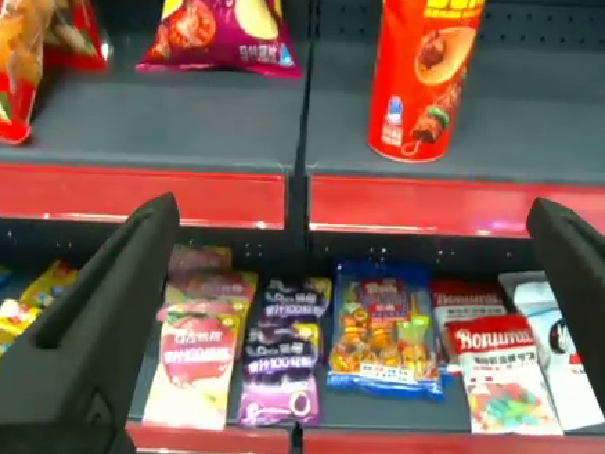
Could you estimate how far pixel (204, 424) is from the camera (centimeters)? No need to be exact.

About 60 centimeters

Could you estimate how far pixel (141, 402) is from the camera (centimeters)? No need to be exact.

About 62 centimeters

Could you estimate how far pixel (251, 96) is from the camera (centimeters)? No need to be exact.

About 43 centimeters

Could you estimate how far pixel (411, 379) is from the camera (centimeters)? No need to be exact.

About 62 centimeters

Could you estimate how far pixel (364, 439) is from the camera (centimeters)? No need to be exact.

About 59 centimeters

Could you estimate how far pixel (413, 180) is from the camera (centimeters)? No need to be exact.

About 32 centimeters

